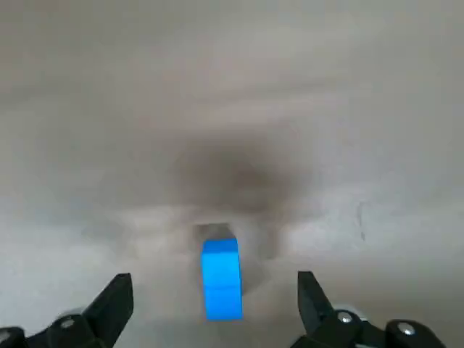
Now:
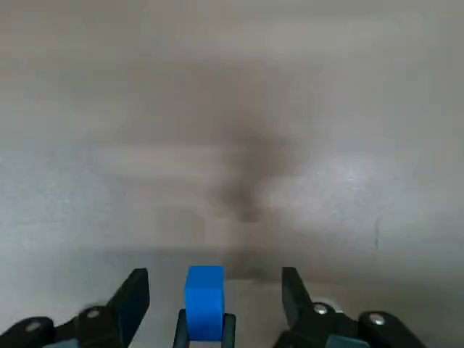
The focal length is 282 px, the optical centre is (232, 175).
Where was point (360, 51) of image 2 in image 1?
[304, 37]
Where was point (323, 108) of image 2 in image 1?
[278, 96]
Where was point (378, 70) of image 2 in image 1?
[325, 53]
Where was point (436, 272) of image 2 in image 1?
[436, 263]
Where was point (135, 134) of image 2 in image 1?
[90, 146]
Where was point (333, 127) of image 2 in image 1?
[292, 115]
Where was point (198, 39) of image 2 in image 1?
[145, 43]
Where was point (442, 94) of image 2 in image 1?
[392, 69]
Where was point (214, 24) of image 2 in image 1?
[158, 27]
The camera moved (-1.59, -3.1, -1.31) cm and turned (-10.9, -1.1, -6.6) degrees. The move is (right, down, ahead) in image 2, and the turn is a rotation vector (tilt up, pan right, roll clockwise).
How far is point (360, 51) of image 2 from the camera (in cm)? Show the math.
Match in image 1: (304, 37)
Lens distortion: small
With the camera's turn undone = (304, 37) rotated by (10.9, 1.1, 6.6) degrees = (340, -27)
Parallax in y = -27 − 51 = -78 px
Pixels from centre = -27 − 175 = -202 px
Depth = (focal length × move down − pixels from centre × move ahead) / parallax = (282 × (-3.1) − (-202) × (-1.31)) / (-78) = (-874.2 − 264.62) / (-78) = -1138.82 / (-78) = 14.6 cm
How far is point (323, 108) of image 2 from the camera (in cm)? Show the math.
Match in image 1: (278, 96)
Lens distortion: small
With the camera's turn undone = (278, 96) rotated by (10.9, 1.1, 6.6) degrees = (300, 41)
Parallax in y = 41 − 108 = -67 px
Pixels from centre = 41 − 175 = -134 px
Depth = (focal length × move down − pixels from centre × move ahead) / parallax = (282 × (-3.1) − (-134) × (-1.31)) / (-67) = (-874.2 − 175.54) / (-67) = -1049.74 / (-67) = 15.7 cm
